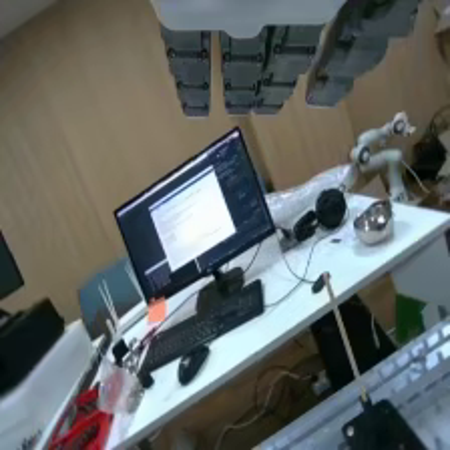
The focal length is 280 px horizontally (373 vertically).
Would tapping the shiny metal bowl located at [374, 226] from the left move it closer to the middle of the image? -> no
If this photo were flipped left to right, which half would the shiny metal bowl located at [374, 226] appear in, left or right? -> left
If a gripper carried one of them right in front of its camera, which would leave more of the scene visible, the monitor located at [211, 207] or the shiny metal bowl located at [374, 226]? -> the shiny metal bowl
